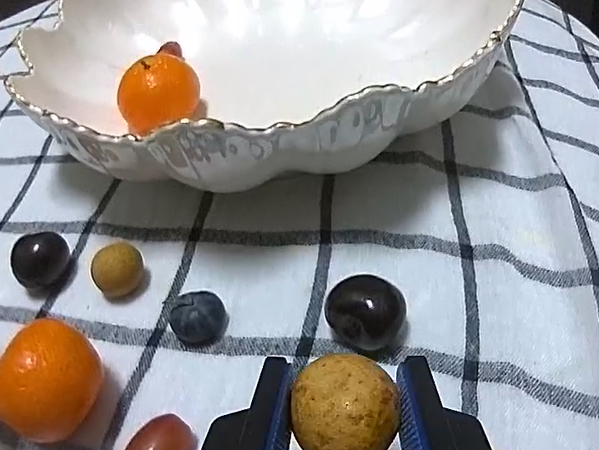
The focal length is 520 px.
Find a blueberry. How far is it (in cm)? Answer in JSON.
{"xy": [197, 316], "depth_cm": 18.5}
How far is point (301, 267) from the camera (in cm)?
21.2
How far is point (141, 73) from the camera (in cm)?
24.6
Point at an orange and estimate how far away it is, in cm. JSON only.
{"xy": [47, 380], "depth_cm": 14.1}
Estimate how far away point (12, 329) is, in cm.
19.3
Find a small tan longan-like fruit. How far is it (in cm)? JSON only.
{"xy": [118, 269], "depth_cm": 19.5}
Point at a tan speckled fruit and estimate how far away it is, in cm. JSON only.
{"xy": [345, 412], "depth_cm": 10.2}
